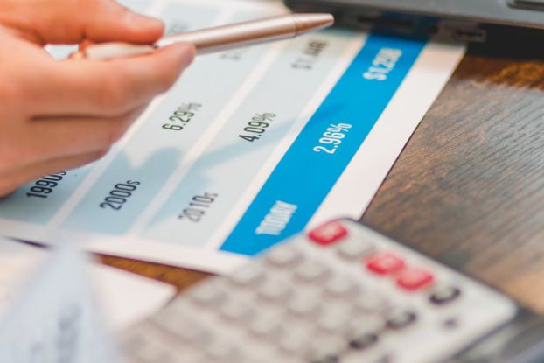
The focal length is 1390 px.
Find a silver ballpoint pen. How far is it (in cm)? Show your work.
Pixel: (219, 38)
Opposite edges: (72, 56), (331, 19)
Apparent span = √((331 - 72)² + (56 - 19)²) = 262 px
Real span ≈ 10.5 cm
Distance = focal length · real span / apparent span = 1390 · 10.5 / 262 = 55.7 cm
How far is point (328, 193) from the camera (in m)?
0.53
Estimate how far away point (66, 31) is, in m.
0.54
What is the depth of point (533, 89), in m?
0.59
